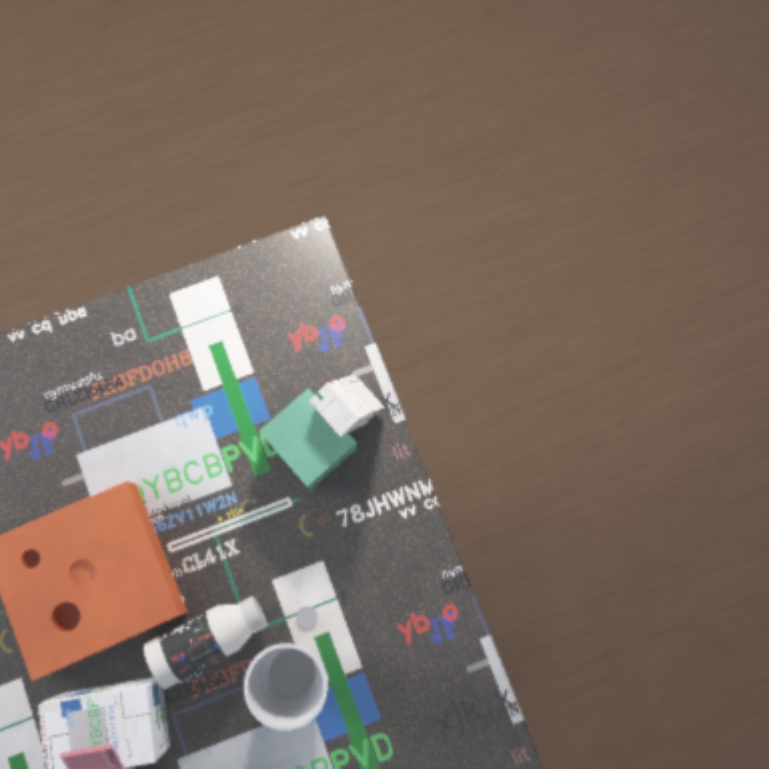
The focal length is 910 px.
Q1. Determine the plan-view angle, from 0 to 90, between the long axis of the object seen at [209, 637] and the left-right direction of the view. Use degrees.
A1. approximately 28 deg

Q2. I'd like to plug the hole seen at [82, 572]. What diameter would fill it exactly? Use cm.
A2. approximately 2.4cm

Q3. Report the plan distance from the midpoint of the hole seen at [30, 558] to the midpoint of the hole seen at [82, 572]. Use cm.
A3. approximately 4.8cm

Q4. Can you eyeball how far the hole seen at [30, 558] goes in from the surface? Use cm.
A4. approximately 1.4cm

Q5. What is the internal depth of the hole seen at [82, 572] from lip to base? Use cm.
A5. approximately 0.4cm

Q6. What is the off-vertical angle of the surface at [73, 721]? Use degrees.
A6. approximately 90 deg

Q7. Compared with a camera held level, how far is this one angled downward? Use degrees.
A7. approximately 80 deg

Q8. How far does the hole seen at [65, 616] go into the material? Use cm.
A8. approximately 2.5cm

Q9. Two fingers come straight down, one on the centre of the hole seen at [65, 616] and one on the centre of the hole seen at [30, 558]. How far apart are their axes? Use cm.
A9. approximately 6.1cm

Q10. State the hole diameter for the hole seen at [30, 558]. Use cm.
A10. approximately 1.7cm

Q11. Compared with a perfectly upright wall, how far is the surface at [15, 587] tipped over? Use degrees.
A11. approximately 90 deg

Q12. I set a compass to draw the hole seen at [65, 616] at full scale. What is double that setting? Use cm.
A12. approximately 2.6cm

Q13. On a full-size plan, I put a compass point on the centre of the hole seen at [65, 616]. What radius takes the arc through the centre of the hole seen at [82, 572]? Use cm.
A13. approximately 4.1cm

